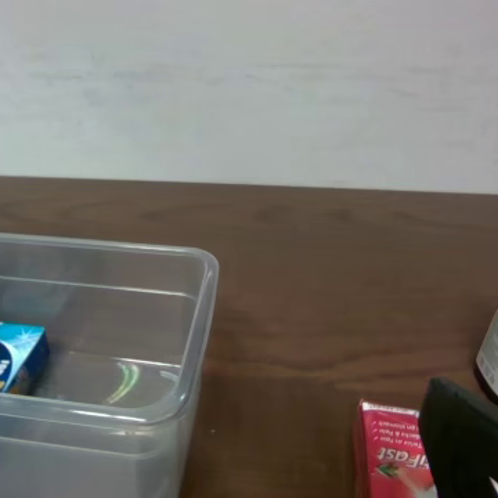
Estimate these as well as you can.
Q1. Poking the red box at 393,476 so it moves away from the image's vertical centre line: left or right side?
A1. Left

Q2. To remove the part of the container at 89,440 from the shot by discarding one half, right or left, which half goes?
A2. Left

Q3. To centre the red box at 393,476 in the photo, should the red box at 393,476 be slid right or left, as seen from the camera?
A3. Left

